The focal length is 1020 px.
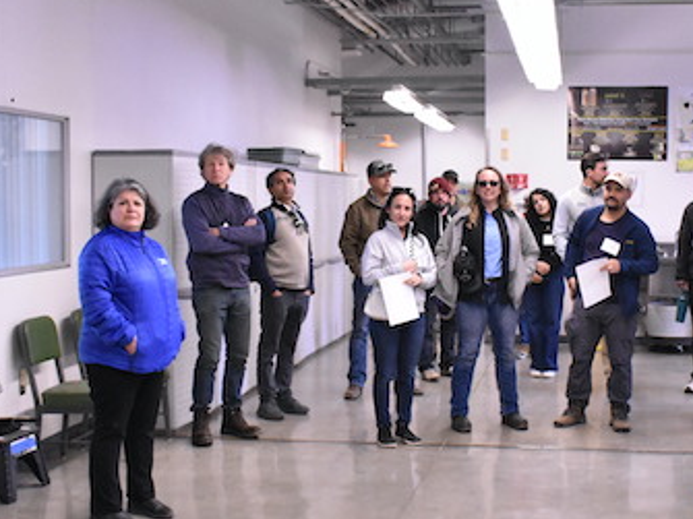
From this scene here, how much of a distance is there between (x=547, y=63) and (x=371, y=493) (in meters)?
4.13

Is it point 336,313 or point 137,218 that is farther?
point 336,313

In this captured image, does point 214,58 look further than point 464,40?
No

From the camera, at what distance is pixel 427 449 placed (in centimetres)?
549

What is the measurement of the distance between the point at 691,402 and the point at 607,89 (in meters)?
3.65

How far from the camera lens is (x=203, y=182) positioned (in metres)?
6.16

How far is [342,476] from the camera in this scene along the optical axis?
500 cm

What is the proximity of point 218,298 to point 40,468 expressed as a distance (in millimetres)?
1260

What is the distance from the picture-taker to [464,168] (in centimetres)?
1642

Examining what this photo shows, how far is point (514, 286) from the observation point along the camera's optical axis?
5.65m

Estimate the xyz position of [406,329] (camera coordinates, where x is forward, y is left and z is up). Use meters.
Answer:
(5.52, -0.33, -0.38)

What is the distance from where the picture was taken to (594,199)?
7.15 m

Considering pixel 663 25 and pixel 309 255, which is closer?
pixel 309 255

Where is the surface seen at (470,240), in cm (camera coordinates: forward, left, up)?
(560, -69, 10)

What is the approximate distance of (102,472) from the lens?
13.9 ft

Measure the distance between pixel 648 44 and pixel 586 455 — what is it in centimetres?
514

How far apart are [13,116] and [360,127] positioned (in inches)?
465

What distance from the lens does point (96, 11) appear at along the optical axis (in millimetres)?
6175

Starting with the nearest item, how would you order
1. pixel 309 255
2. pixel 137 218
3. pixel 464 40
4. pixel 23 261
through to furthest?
pixel 137 218 → pixel 23 261 → pixel 309 255 → pixel 464 40

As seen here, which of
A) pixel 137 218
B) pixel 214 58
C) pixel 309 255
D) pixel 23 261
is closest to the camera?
pixel 137 218

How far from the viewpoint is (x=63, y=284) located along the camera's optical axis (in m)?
5.74

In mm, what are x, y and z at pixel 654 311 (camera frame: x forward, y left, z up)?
(8812, -2709, -455)

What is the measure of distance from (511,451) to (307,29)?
7088 mm
